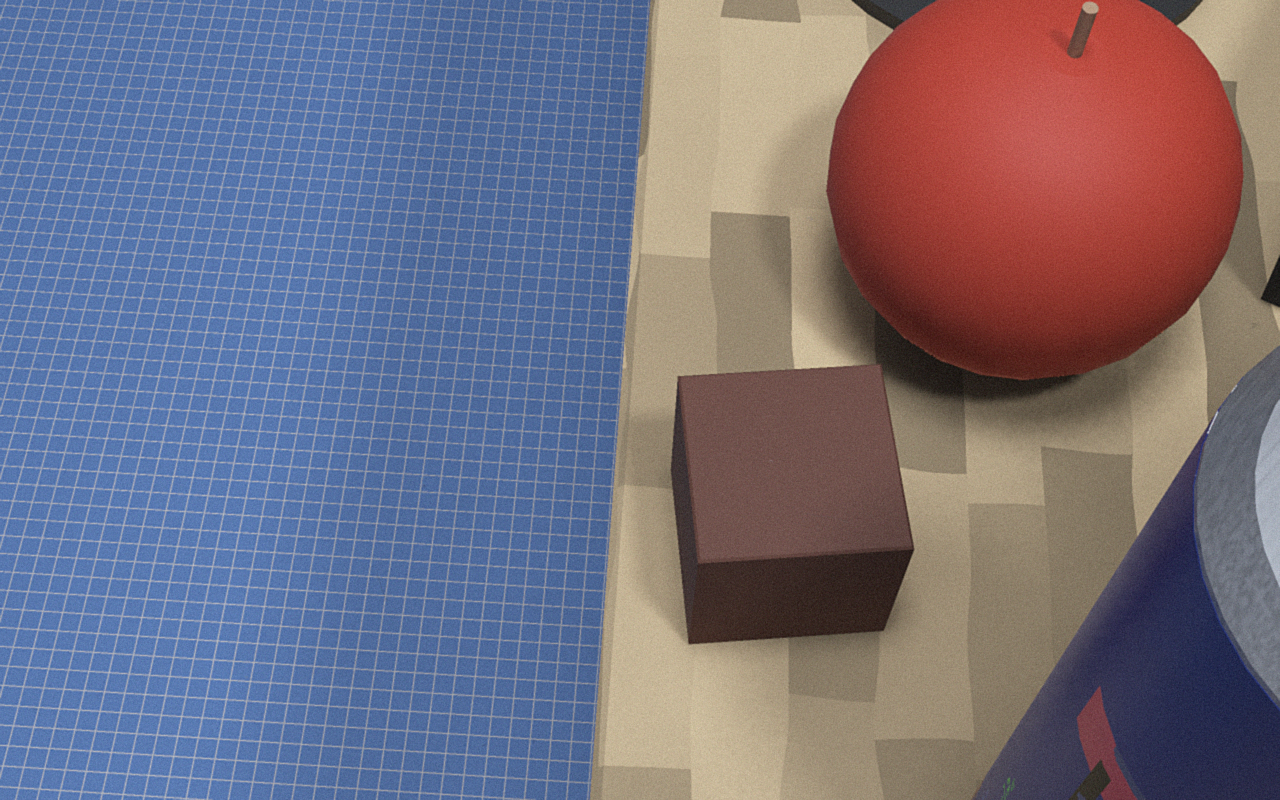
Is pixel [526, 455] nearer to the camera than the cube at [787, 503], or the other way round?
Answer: cube at [787, 503]
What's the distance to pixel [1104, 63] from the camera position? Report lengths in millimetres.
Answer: 267
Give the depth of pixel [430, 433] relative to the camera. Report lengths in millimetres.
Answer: 1268
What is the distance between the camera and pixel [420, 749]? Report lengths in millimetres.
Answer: 1143
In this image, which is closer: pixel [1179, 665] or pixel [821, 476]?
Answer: pixel [1179, 665]
